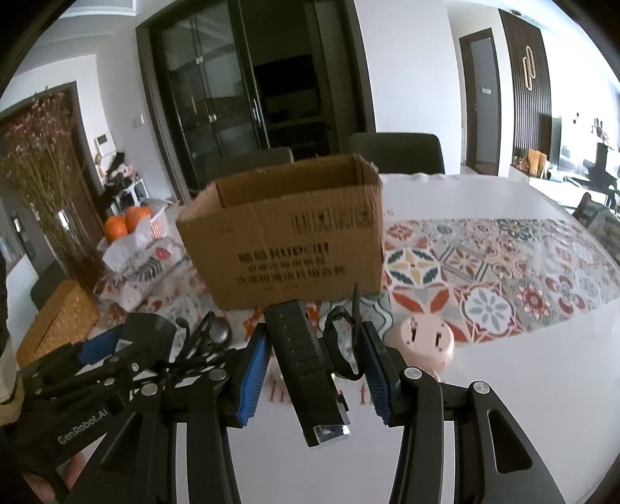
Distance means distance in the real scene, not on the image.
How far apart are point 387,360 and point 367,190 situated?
0.173 metres

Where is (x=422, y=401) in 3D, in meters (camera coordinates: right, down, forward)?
(0.033, 0.040, 0.058)

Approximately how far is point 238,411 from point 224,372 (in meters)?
0.017

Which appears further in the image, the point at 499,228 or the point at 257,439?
the point at 499,228

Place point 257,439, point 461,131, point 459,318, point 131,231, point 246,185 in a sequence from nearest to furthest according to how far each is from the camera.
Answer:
point 257,439 → point 459,318 → point 246,185 → point 131,231 → point 461,131

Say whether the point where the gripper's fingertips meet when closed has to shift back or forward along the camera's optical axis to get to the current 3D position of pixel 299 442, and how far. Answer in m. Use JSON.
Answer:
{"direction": "forward", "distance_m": 0.049}

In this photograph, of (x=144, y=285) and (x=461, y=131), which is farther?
(x=461, y=131)

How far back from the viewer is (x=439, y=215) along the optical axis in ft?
1.462

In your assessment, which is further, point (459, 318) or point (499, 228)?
point (499, 228)

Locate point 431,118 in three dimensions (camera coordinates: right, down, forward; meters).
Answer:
(0.745, -0.940, 1.168)

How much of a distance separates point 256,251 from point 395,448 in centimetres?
24.5

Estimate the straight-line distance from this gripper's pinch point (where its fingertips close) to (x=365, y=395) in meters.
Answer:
0.130

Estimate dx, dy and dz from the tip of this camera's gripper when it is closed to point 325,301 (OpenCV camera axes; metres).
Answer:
(0.015, 0.010, 0.187)

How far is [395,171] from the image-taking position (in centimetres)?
80.0

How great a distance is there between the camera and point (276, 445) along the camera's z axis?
7.00 inches

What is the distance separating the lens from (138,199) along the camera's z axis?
5.120 feet

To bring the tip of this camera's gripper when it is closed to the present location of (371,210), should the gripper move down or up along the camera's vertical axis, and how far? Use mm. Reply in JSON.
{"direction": "up", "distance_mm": 93}

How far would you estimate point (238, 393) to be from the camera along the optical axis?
68 mm

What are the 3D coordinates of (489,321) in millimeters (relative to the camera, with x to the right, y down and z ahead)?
(222, 68, 236)

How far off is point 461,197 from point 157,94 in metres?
2.048

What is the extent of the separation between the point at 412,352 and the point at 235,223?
8.40 inches

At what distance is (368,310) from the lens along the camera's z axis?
0.958 ft

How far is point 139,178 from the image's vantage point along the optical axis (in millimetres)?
1542

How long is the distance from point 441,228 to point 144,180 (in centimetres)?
217.0

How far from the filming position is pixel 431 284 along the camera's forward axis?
1.004 ft

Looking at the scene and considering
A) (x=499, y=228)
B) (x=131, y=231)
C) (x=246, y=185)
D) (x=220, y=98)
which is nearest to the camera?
(x=246, y=185)

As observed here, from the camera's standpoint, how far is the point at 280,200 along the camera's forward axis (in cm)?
21.9
